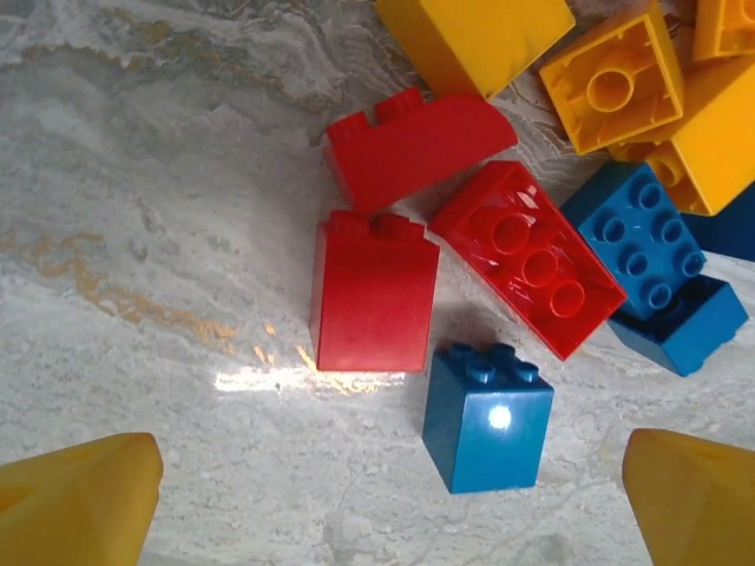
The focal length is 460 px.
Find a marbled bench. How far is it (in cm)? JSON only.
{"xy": [143, 235], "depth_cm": 14.0}
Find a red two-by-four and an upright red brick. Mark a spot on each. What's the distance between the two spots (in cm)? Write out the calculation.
Red two-by-four: at (529, 256), depth ≈ 14.6 cm
Upright red brick: at (374, 293), depth ≈ 12.8 cm
Gap in the image plane ≈ 5.0 cm
Depth gap = 14.6 − 12.8 = 1.8 cm
Total distance = √(gap in the image plane² + depth gap²) = √(5.0² + 1.8²) = 5.3 cm
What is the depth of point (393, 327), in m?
0.132
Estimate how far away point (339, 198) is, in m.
0.150
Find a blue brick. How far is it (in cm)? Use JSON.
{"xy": [488, 415], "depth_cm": 14.7}
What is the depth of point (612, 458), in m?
0.207
